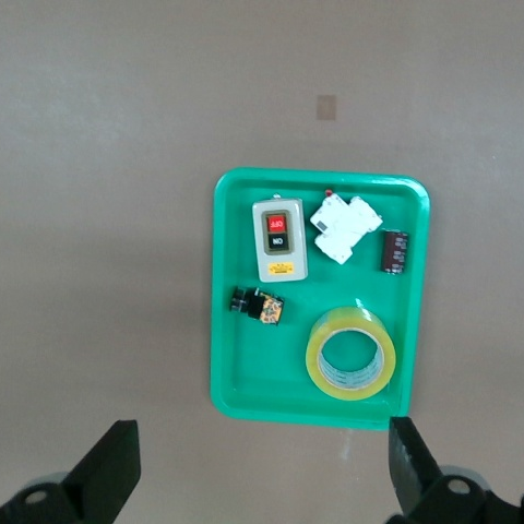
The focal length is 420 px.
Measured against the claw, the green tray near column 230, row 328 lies left.
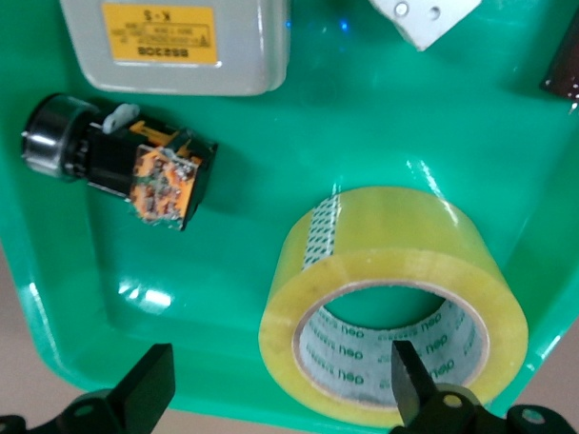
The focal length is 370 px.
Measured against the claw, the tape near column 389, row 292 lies right.
